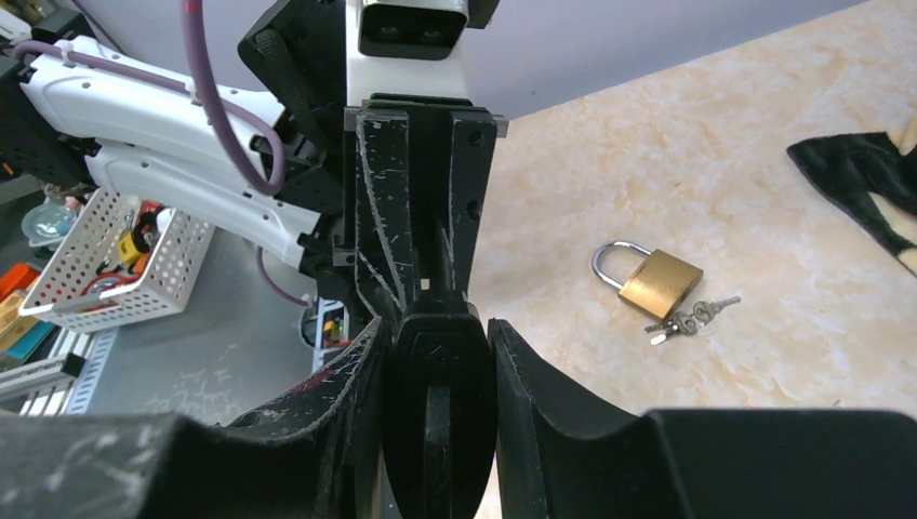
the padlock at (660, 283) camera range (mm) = 448
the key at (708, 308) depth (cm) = 44
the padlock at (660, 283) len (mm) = 105
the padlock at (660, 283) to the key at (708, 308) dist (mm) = 48
